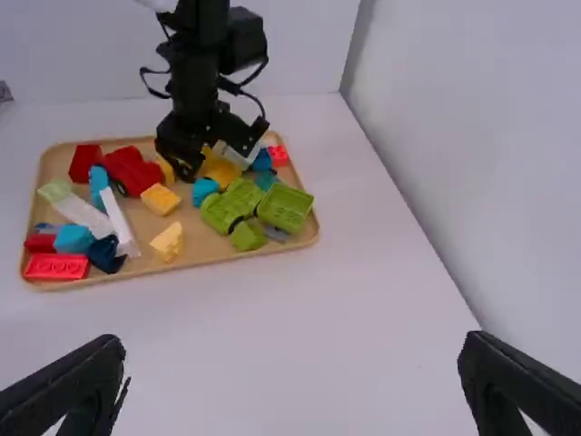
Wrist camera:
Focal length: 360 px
measured depth of the worktop at (318, 309) (cm): 44.7
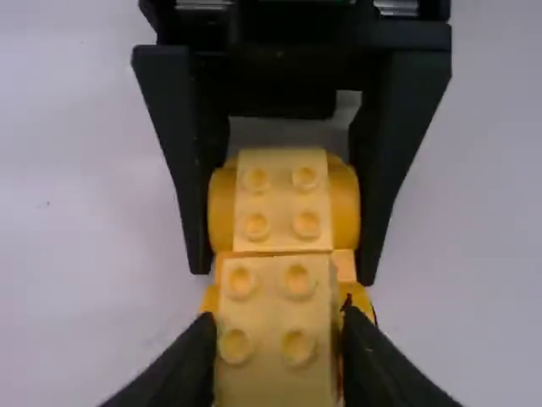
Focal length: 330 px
measured depth of the yellow four-stud block at (275, 326) (cm): 8.5
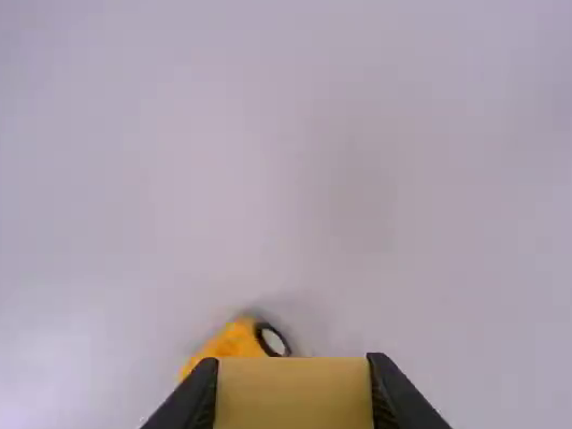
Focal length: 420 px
measured depth of the yellow block at (294, 418) (cm): 8.1
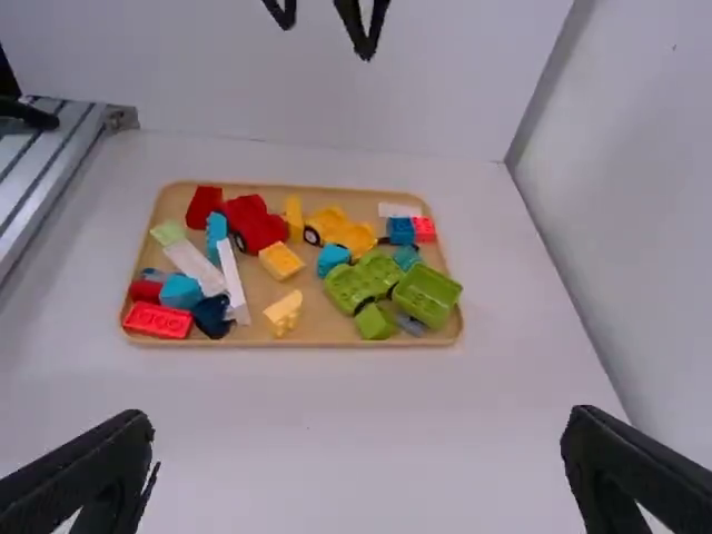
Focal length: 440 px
measured depth of the spot at (453, 59) (cm): 65.1
